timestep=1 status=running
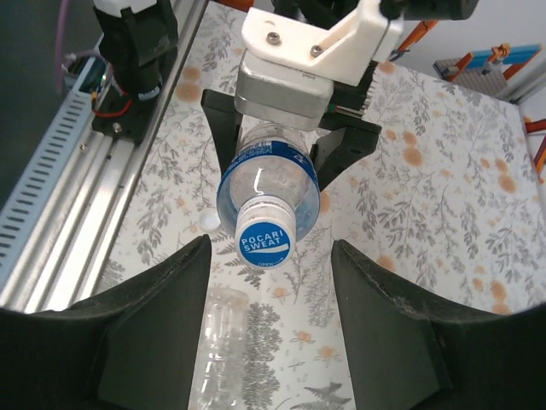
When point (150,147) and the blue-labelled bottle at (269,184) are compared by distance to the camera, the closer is the blue-labelled bottle at (269,184).
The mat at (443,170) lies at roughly 609 millimetres from the camera.
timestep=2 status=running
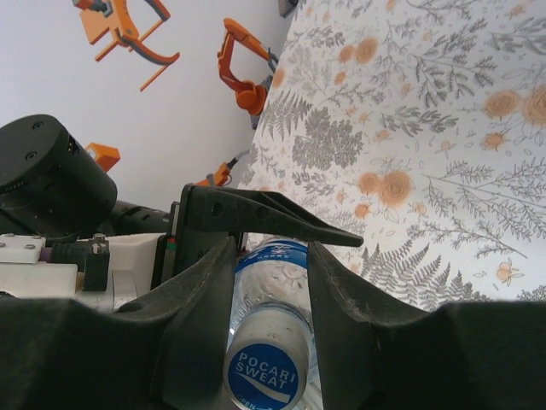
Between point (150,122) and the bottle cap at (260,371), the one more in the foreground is the bottle cap at (260,371).
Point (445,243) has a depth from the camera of 364 millimetres.
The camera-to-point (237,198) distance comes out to 187 millimetres.
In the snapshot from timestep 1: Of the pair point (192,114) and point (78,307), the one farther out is point (192,114).
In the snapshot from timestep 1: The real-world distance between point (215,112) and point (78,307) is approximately 152 millimetres.
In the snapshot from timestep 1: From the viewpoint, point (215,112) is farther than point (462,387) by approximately 152 millimetres.
